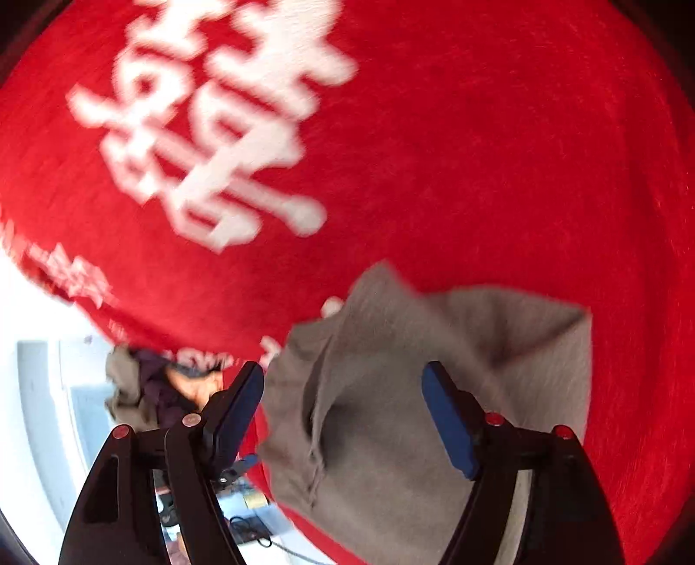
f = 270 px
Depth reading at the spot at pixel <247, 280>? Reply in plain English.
From the viewpoint of this photo, the spot at pixel <247, 280> is 242 millimetres away.

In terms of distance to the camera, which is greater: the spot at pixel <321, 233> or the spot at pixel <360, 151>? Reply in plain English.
Checking the spot at pixel <321, 233> against the spot at pixel <360, 151>, the farther from the camera turns out to be the spot at pixel <321, 233>.

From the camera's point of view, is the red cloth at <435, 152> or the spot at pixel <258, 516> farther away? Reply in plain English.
Between the red cloth at <435, 152> and the spot at pixel <258, 516>, the one that lies farther from the camera is the spot at pixel <258, 516>.

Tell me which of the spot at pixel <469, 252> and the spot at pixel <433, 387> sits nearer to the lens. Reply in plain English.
Between the spot at pixel <469, 252> and the spot at pixel <433, 387>, the one that comes first in depth is the spot at pixel <433, 387>.

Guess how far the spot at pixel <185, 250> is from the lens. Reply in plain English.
The distance between the lens and the spot at pixel <185, 250> is 200 millimetres.

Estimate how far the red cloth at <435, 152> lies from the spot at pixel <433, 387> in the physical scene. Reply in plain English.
Taking depth into account, the spot at pixel <433, 387> and the red cloth at <435, 152> are 111 millimetres apart.

